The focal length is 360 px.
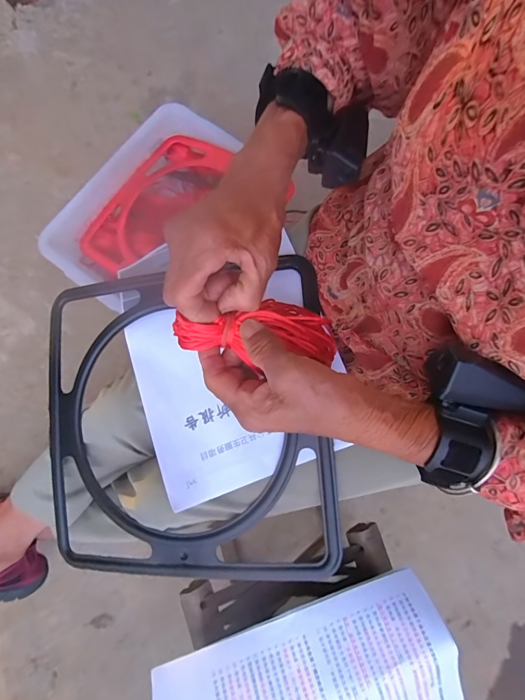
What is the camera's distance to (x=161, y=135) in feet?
2.481

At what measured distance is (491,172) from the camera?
20.2 centimetres

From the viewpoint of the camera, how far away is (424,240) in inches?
10.39

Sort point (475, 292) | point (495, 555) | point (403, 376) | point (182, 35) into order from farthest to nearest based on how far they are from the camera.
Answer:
1. point (182, 35)
2. point (495, 555)
3. point (403, 376)
4. point (475, 292)

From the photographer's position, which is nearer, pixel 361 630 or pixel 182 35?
pixel 361 630

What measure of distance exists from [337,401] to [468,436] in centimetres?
9.7

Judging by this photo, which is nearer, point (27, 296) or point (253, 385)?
point (253, 385)

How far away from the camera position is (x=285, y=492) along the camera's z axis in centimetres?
35.3

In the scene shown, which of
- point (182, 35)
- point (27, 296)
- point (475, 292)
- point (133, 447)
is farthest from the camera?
point (182, 35)

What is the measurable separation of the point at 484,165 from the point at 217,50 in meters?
0.973

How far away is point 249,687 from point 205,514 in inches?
6.43

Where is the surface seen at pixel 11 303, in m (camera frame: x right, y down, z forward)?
(-0.543, -0.101, 0.769)

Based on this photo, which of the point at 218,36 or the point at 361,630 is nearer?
the point at 361,630

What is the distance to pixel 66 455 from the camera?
16.43 inches

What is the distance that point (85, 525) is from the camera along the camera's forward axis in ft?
1.493

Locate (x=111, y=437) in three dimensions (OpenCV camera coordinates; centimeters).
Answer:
(-16.6, 9.6, 39.3)

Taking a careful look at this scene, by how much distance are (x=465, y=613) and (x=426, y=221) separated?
29.66 inches

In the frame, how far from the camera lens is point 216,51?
891 mm

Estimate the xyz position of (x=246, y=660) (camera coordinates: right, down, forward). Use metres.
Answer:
(-0.016, 0.308, 0.353)

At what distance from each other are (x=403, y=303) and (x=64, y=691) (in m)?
0.861

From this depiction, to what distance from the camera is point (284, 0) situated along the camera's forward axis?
95.5cm

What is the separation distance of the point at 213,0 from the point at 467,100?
1.071 meters

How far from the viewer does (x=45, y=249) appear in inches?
26.92
